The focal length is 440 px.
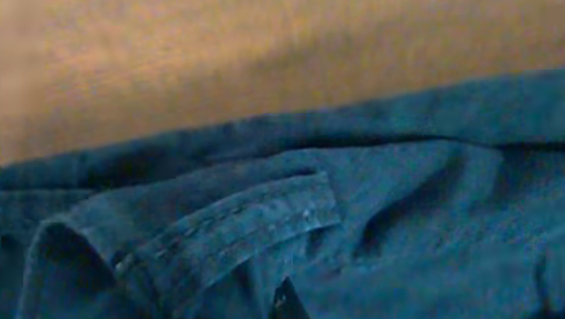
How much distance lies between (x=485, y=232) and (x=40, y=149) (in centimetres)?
15.2

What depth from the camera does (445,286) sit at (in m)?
0.149

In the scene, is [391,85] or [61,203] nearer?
[61,203]

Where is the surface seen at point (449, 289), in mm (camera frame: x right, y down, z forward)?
(55, 43, 150)

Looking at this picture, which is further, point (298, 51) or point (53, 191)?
point (298, 51)

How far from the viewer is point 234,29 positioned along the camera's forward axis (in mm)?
160

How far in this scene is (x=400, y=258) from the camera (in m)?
0.147

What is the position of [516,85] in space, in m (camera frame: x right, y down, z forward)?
(0.087, -0.028, 0.166)

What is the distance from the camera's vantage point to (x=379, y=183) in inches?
5.73

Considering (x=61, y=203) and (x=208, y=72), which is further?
(x=208, y=72)

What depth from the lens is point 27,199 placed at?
0.447ft

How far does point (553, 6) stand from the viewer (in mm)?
176

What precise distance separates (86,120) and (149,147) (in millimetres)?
24

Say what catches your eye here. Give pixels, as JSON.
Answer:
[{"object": "navy cloth", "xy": [236, 222]}]

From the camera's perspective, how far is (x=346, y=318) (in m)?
0.143

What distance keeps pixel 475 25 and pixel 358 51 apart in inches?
1.90

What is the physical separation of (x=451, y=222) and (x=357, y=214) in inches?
1.27

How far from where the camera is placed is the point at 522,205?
151 mm
